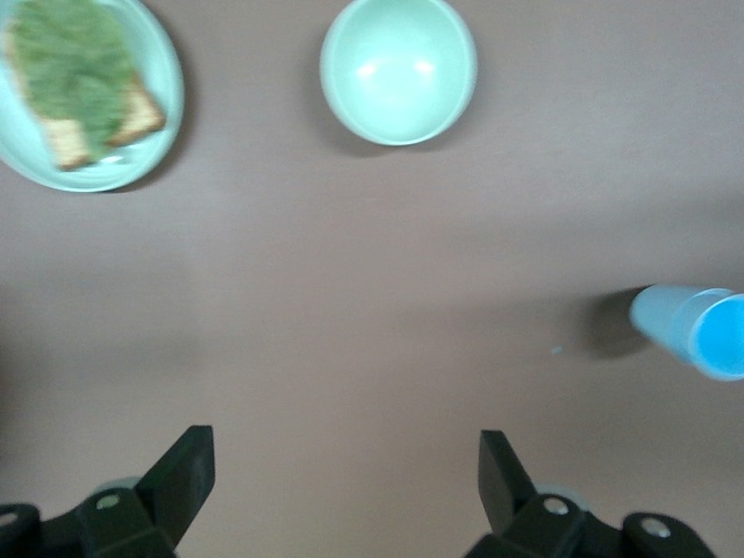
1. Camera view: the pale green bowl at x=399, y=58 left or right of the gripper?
right
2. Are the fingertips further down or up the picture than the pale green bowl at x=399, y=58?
down
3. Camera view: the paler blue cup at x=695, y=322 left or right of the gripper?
right
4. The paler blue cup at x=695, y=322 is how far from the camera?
~40.9 cm
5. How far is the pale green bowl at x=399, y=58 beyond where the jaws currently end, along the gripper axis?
~30.6 cm
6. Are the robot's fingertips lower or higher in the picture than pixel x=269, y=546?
higher
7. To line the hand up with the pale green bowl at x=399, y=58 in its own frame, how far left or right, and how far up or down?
right 3.3 cm, then up 26.1 cm
